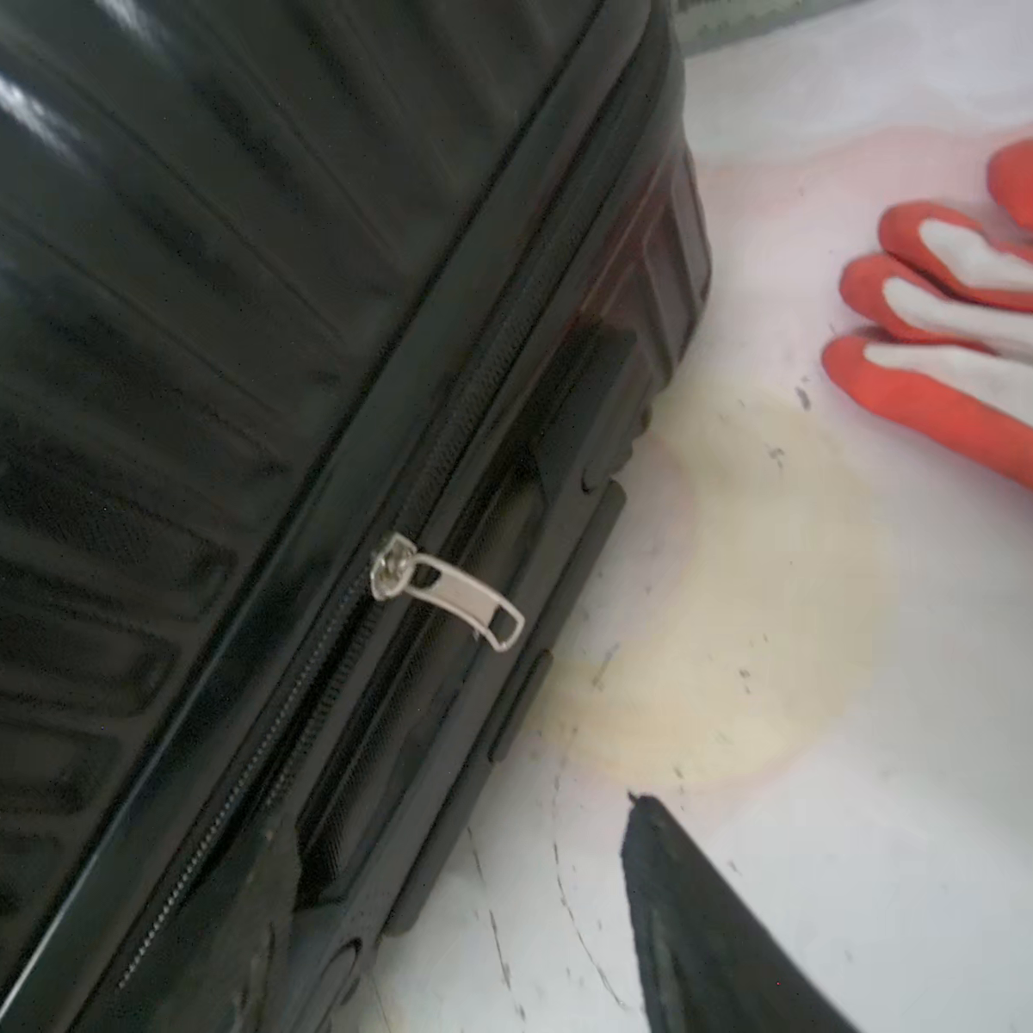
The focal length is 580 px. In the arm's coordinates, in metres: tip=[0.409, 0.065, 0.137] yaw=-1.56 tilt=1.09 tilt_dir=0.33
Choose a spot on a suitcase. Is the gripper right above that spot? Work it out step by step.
Suitcase: pixel (157, 374)
Where the gripper would land: (655, 858)
Gap right in the picture ~ -0.011 m
Gap up in the picture ~ 0.051 m
Picture right, in the arm's axes = (cos(yaw), sin(yaw)) = (cos(-1.56), sin(-1.56)) = (0.011, -1.000)
Picture up, in the arm's axes = (-sin(yaw), cos(yaw)) = (1.000, 0.011)
Move = gap right * picture right + gap up * picture up = -0.011 * (0.011, -1.000) + 0.051 * (1.000, 0.011) = (0.051, 0.012) m
New position = tip + move = (0.409, 0.065) + (0.051, 0.012) = (0.460, 0.077) m
Length of the move = sqrt(0.051**2 + 0.012**2) = 0.052 m
Lined up (within 0.02 m)? 0.052 >= 0.02, so no
